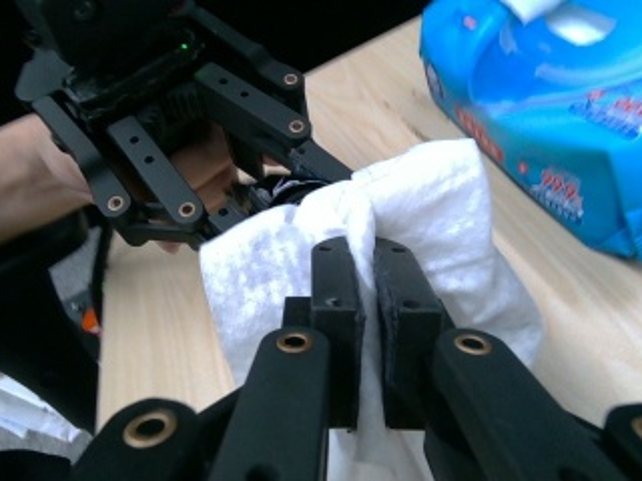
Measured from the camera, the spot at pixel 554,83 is 22.5 cm away.
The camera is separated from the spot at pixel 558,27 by 25.0 cm.
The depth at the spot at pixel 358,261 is 9.4 cm.
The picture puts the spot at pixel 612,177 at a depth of 18.3 cm.
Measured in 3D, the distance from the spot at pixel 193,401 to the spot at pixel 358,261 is 18.4 cm.
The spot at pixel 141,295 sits 30.9 cm from the camera.
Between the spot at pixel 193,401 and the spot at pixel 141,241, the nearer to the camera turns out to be the spot at pixel 141,241.
